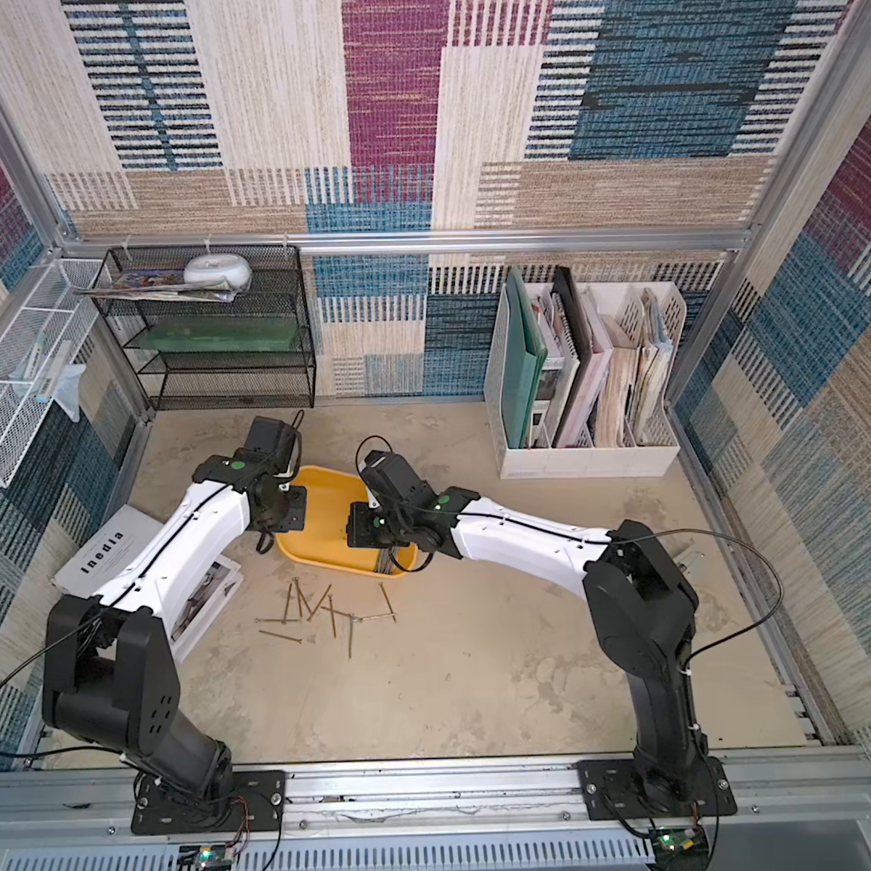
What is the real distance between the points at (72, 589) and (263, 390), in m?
0.547
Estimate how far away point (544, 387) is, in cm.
98.7
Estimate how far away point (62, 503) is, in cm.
96.3
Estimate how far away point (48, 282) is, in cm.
89.2
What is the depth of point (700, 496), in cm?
108.6
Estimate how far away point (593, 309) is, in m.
1.005
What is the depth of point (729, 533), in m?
1.059
